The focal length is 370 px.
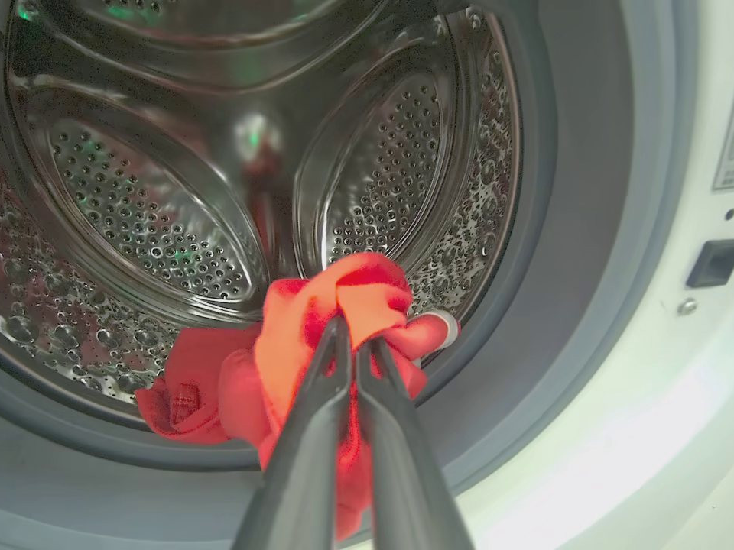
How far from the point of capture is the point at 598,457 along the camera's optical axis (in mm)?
194

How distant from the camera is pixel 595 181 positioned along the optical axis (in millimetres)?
122

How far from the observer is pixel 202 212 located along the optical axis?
445mm

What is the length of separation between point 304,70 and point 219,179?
6.20 inches

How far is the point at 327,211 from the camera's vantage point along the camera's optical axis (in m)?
0.43

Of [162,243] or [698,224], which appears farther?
[162,243]

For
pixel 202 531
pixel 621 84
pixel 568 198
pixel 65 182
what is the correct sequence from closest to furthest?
pixel 621 84, pixel 568 198, pixel 202 531, pixel 65 182

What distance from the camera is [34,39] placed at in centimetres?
33.3

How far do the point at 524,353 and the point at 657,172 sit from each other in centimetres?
8.2

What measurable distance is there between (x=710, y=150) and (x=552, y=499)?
0.19m

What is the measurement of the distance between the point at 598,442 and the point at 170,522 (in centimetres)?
22.1

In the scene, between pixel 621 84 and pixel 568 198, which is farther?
pixel 568 198

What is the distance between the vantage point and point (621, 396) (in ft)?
0.58

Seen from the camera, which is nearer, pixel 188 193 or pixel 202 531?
pixel 202 531

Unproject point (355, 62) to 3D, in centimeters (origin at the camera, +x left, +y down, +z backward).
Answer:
(1.1, -20.0, -35.7)

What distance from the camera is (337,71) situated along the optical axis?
36.2cm

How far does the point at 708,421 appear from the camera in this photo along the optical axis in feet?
0.58

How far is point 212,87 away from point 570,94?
0.36m

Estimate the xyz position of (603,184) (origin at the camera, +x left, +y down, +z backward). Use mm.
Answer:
(-76, -29, -121)

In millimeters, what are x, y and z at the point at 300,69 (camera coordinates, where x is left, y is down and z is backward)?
(65, -198, -362)

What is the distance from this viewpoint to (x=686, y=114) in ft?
0.39

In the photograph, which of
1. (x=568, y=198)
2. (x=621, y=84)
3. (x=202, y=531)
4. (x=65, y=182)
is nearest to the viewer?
(x=621, y=84)
